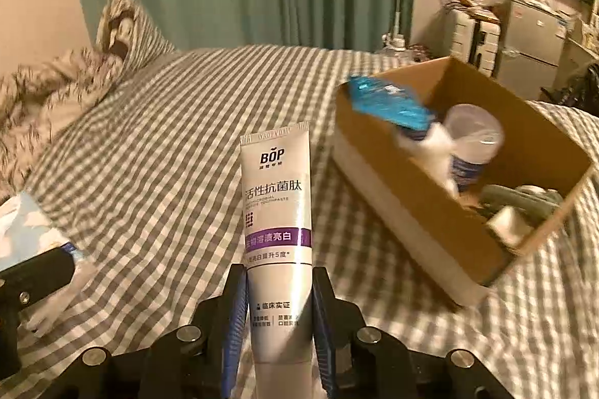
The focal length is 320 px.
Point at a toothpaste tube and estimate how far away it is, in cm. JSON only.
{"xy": [276, 239], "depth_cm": 11.4}
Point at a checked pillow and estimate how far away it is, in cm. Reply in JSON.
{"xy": [126, 25], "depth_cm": 48.4}
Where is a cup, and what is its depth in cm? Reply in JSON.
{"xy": [474, 143], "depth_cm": 25.6}
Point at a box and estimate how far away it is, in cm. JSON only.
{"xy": [532, 244], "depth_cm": 15.6}
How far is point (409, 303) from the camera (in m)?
0.23
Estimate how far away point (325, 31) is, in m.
2.01
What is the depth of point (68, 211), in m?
0.33
